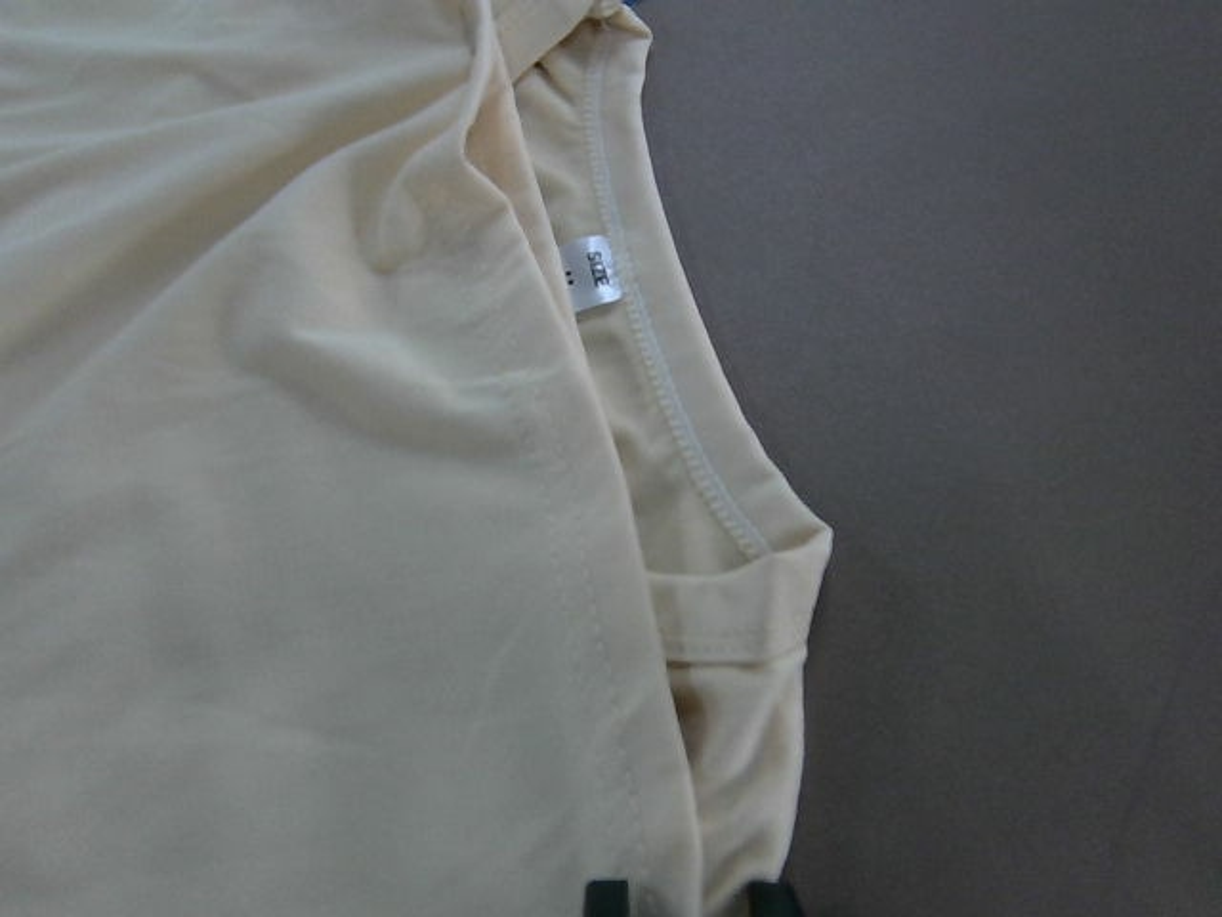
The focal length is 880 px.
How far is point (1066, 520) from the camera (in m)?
0.18
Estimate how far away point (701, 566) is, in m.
0.18
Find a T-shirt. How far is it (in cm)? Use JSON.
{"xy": [413, 562], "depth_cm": 18.8}
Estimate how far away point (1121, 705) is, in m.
0.16
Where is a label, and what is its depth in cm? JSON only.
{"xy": [592, 277], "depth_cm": 21.4}
